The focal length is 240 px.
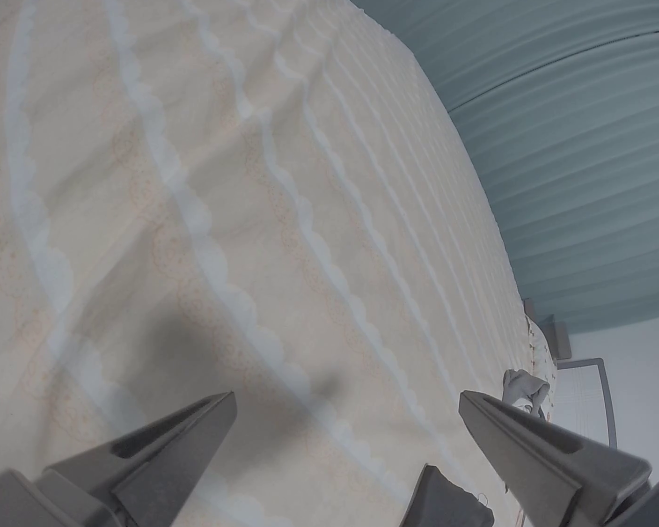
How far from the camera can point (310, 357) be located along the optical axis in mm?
152

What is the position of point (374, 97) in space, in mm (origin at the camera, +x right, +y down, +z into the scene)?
(69, -270, 348)

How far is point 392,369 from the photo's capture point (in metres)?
0.20

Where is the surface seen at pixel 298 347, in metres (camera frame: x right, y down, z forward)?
(-0.020, 0.053, 0.148)

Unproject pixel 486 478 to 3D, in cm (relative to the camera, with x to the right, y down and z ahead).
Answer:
(30.8, 42.5, 31.6)

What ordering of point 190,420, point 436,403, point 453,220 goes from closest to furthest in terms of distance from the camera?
point 190,420, point 436,403, point 453,220

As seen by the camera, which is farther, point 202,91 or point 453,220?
point 453,220

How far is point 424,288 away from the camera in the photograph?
28.2 centimetres

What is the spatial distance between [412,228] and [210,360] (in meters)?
0.27

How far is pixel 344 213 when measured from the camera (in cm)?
21.3

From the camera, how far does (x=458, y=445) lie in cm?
25.9

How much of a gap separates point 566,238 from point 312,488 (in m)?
1.72

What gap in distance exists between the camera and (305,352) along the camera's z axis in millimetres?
151

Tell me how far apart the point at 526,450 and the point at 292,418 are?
4.91 inches

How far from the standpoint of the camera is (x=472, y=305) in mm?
407

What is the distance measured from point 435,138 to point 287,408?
2.178ft

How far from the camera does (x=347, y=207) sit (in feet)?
0.72

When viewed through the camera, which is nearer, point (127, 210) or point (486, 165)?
point (127, 210)

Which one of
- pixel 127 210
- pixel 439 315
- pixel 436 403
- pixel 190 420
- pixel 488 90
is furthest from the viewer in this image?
pixel 488 90

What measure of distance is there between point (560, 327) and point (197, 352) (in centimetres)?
208.2

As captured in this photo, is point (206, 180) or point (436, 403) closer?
point (206, 180)

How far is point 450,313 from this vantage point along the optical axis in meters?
0.32

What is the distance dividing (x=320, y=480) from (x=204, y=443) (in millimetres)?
109
